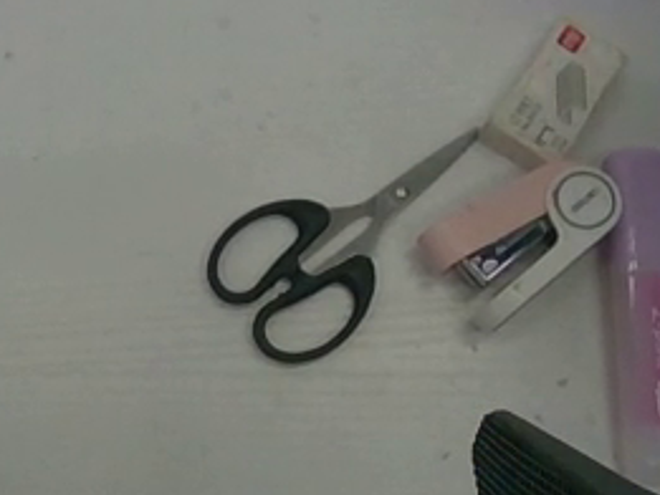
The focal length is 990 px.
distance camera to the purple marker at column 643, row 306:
0.354 metres
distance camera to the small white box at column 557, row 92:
0.374 metres
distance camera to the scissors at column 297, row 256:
0.361 metres
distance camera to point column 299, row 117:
0.379 metres
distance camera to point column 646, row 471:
0.352 metres
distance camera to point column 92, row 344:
0.349 metres
